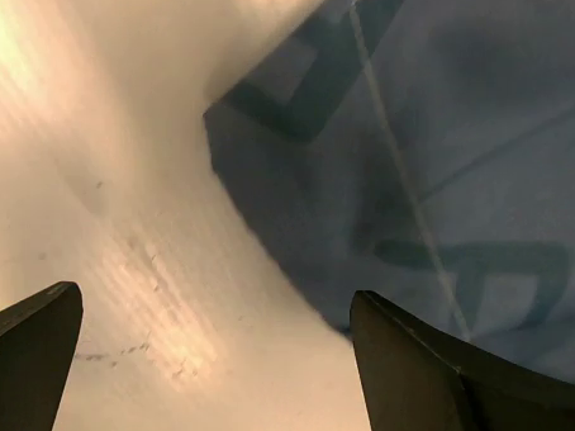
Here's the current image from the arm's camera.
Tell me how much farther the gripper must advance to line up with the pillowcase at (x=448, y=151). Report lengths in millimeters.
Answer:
40 millimeters in the pointing direction.
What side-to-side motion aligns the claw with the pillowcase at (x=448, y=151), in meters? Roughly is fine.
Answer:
0.07 meters right.
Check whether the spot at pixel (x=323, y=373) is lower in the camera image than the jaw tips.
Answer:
Yes.
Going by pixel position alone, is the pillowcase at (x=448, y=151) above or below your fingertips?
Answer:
In the picture, the pillowcase at (x=448, y=151) is above the fingertips.
